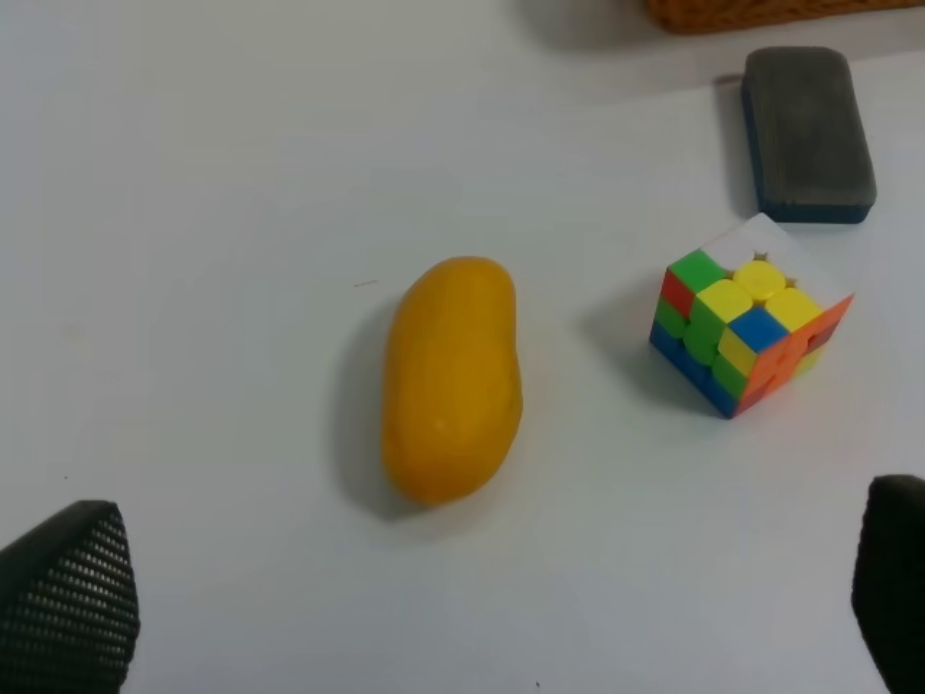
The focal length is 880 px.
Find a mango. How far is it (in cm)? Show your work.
Pixel: (450, 376)
Opposite edges: (383, 381), (519, 381)
Span in the image = 519 - 383 = 136 px
Real span ≈ 5.0 cm
Depth = focal length × real span / span in the image = 880 × 5.0 / 136 = 32.4 cm
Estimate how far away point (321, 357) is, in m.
0.369
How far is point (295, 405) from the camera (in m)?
0.357
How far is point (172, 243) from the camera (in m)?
0.406
